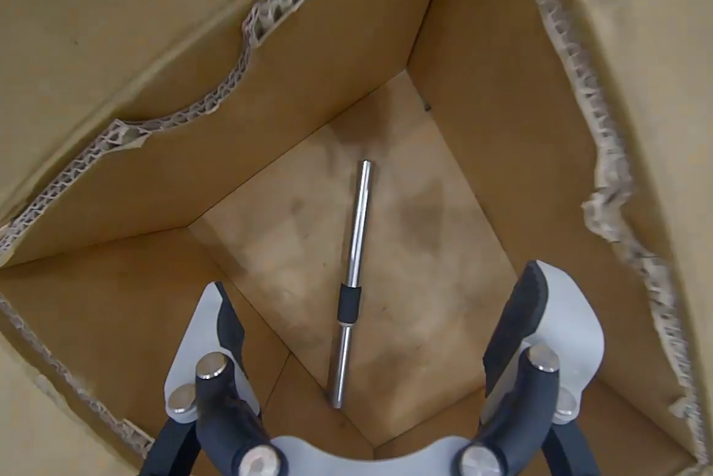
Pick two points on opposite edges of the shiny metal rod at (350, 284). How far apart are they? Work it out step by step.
Actual size ~ 22.5 cm
Edges: (337, 408), (364, 160)
Size in pixels = sqrt((364 - 337)**2 + (408 - 160)**2) = 249 px
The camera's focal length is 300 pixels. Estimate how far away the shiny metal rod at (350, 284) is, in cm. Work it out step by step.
Distance = focal length * actual size / size in pixels = 300 * 22.5 / 249 = 27.1 cm
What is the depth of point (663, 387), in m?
0.151
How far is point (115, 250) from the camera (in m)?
0.173
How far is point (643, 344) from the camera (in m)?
0.149
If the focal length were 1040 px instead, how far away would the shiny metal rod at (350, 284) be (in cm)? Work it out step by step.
Distance = focal length * actual size / size in pixels = 1040 * 22.5 / 249 = 94.0 cm
